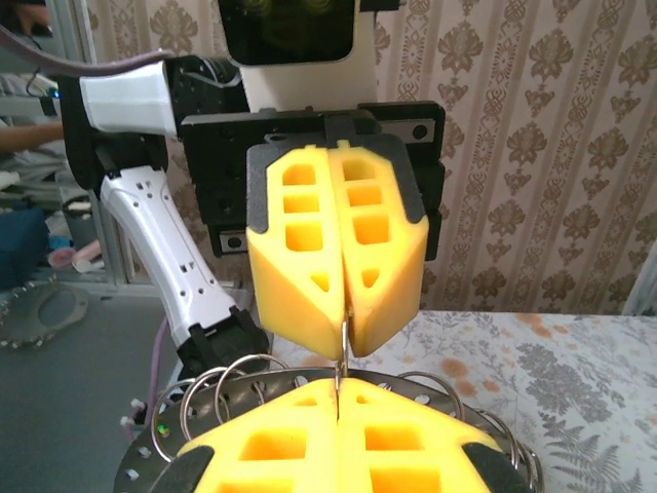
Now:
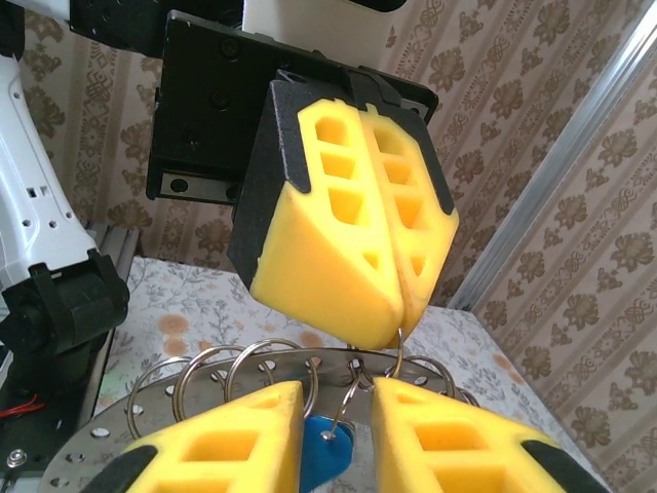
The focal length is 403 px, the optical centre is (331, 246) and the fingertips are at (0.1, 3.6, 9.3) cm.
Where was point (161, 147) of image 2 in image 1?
[209, 216]
